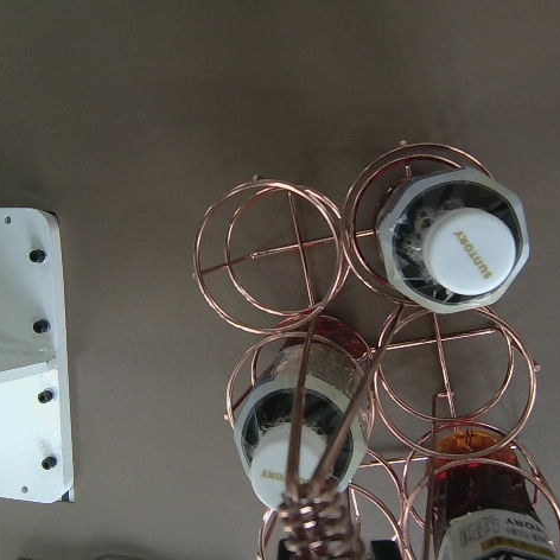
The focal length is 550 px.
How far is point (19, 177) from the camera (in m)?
0.472
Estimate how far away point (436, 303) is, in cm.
23.6
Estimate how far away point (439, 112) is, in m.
0.394
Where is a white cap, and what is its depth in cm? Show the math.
Position in the image: (469, 245)
Edges: (436, 218), (501, 282)
Span in the image = √((501 − 436)² + (282 − 218)²) = 91 px
True span ≈ 3.4 cm
Distance from the camera = focal length × true span ÷ span in the image = 550 × 3.4 ÷ 91 = 20.5 cm
